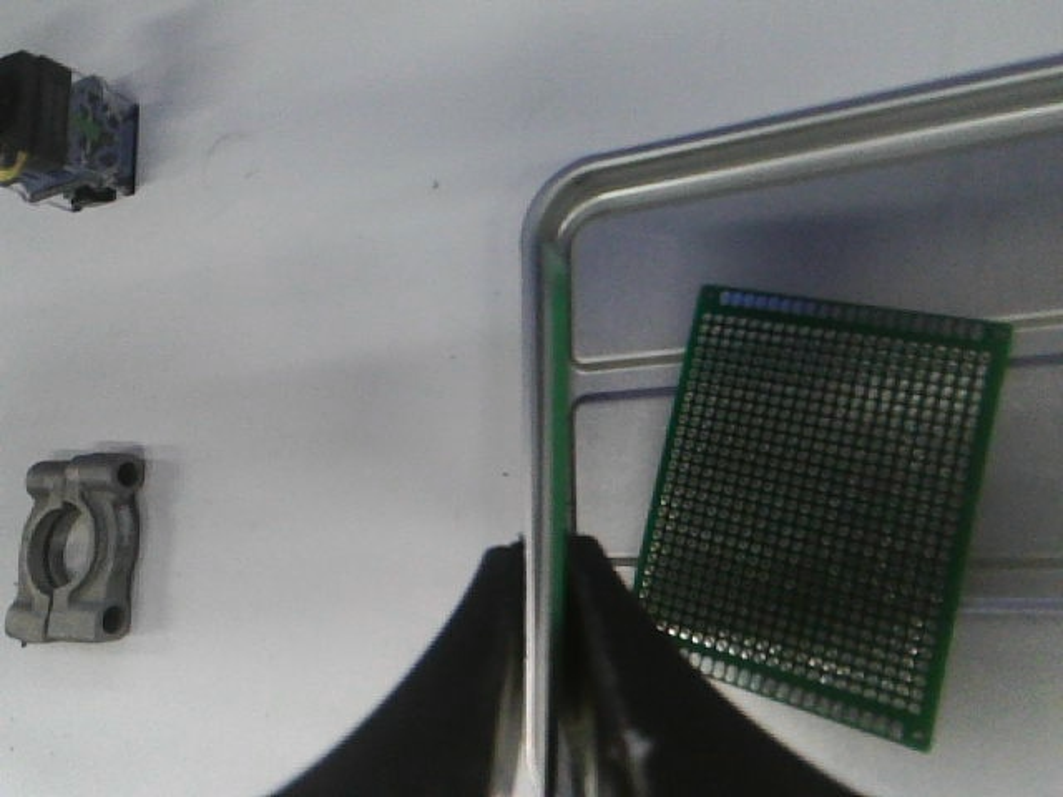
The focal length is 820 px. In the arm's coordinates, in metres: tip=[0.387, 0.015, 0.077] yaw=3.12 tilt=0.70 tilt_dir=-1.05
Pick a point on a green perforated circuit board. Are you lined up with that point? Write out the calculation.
Green perforated circuit board: at (803, 557)
Spot straight below the gripper: (669, 588)
Error right in the picture ≈ 0.028 m
Error up in the picture ≈ 0.006 m
Picture right, in the arm's axes = (cos(yaw), sin(yaw)) = (cos(3.12), sin(3.12)) = (-1.000, 0.022)
Picture up, in the arm's axes = (-sin(yaw), cos(yaw)) = (-0.022, -1.000)
Move = error right · picture right + error up · picture up = 0.028 · (-1.000, 0.022) + 0.006 · (-0.022, -1.000) = (-0.028, -0.005) m
New position = tip + move = (0.387, 0.015) + (-0.028, -0.005) = (0.359, 0.010) m
Length of the move = √((-0.028)² + (-0.005)²) = 0.028 m
Lined up (within 0.02 m)? 0.028 ≥ 0.02, so no
